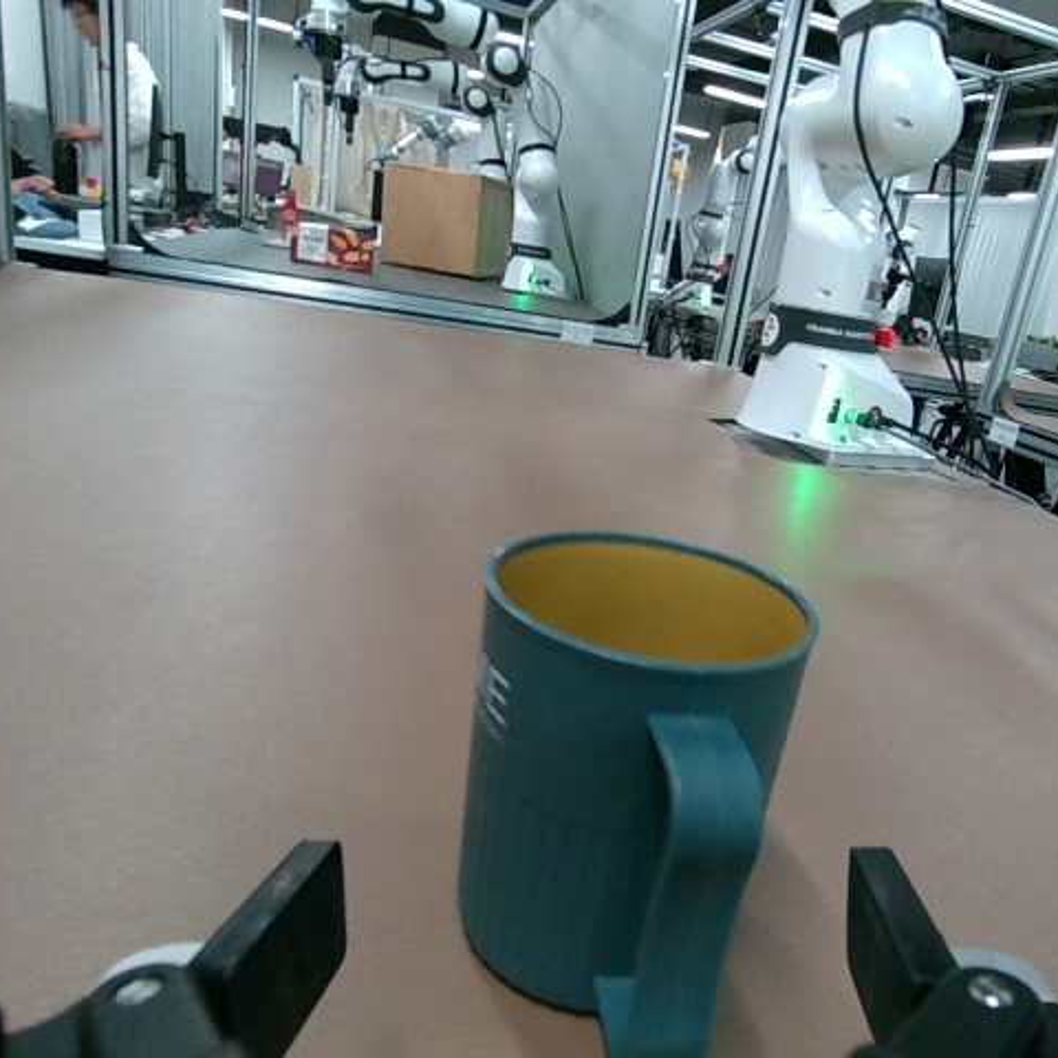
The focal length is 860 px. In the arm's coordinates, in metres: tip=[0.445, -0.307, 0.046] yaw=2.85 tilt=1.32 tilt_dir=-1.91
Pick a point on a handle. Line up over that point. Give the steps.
Handle: at (657, 1012)
Where the gripper would land: below the image
Error right in the image ≈ 0.016 m
Error up in the image ≈ -0.007 m, after correcting for the viewing angle (in raw pixels, the point is above the landing spot)
Image right, in the arm's axes = (cos(yaw), sin(yaw)) = (cos(2.85), sin(2.85)) = (-0.958, 0.287)
Image up, in the arm's axes = (-sin(yaw), cos(yaw)) = (-0.287, -0.958)
Move = error right × image right + error up × image up = 0.016 × (-0.958, 0.287) + (-0.007) × (-0.287, -0.958) = (-0.013, 0.011) m
Target = tip + move = (0.445, -0.307) + (-0.013, 0.011) = (0.432, -0.296) m
Distance to move = √((-0.013)² + 0.011²) = 0.017 m
Lined up before moving (within 0.02 m)? 0.017 < 0.02, so yes
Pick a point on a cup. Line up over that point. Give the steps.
Cup: at (642, 660)
Where the gripper would land: below the image
Error right in the image ≈ 0.002 m
Error up in the image ≈ 0.013 m
Image right, in the arm's axes = (cos(yaw), sin(yaw)) = (cos(2.85), sin(2.85)) = (-0.958, 0.287)
Image up, in the arm's axes = (-sin(yaw), cos(yaw)) = (-0.287, -0.958)
Move = error right × image right + error up × image up = 0.002 × (-0.958, 0.287) + 0.013 × (-0.287, -0.958) = (-0.006, -0.012) m
Target = tip + move = (0.445, -0.307) + (-0.006, -0.012) = (0.439, -0.319) m
Distance to move = √((-0.006)² + (-0.012)²) = 0.013 m
Lined up before moving (within 0.02 m)? 0.013 < 0.02, so yes
